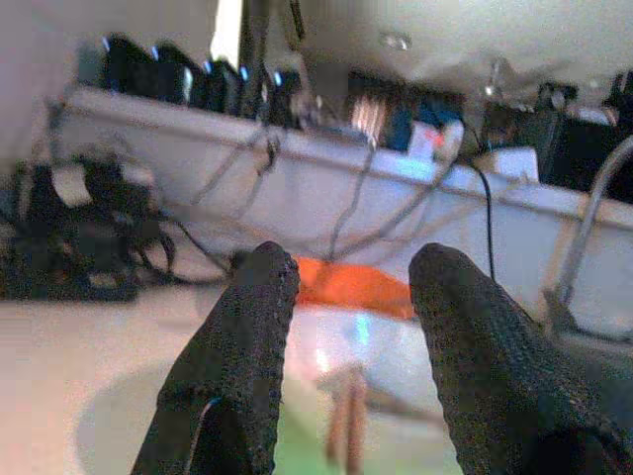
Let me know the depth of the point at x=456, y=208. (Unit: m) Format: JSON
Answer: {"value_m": 0.642}
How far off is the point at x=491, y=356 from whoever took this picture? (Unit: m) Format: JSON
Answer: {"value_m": 0.063}
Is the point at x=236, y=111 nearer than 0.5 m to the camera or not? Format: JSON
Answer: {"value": false}
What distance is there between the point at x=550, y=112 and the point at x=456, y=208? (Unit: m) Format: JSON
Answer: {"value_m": 0.303}
